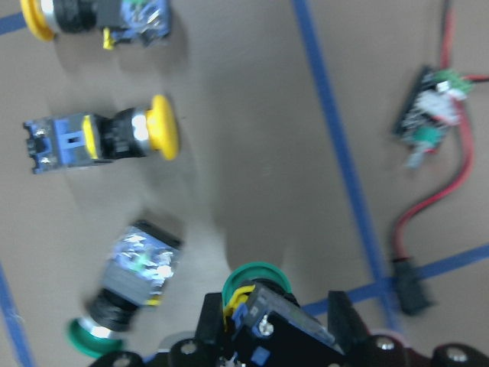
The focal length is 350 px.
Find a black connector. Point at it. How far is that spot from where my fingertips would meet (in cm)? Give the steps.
Where the fingertips would meet: at (274, 312), depth ≈ 16.0 cm
Black connector: at (411, 293), depth ≈ 23.2 cm
Forward = object depth - fingertip depth = 23.2 - 16.0 = 7.2 cm
Right of the fingertips ≈ 9.6 cm
Down from the fingertips ≈ 1.4 cm
Straight-line distance = √(forward² + right² + down²) = √(7.2² + 9.6² + 1.4²) = 12.1 cm
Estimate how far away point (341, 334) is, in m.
0.123
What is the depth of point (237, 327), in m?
0.127
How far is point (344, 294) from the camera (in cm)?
14.1
